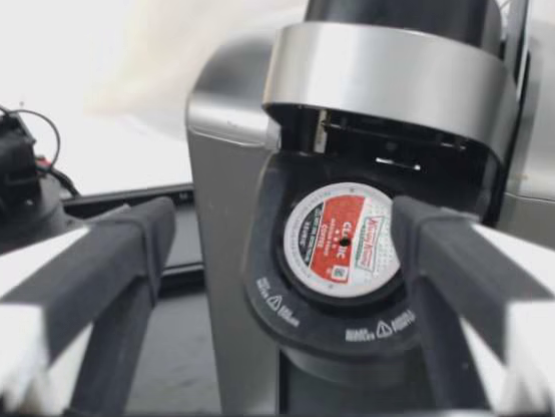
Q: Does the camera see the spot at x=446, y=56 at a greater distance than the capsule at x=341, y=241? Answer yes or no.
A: No.
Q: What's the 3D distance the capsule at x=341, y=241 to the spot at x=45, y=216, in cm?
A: Approx. 40.9 cm.
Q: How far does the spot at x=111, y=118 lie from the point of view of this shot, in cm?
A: Approx. 97.1 cm.
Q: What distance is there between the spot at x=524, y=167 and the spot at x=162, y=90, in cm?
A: Approx. 70.6 cm.
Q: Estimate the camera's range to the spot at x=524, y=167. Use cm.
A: Approx. 30.5 cm.
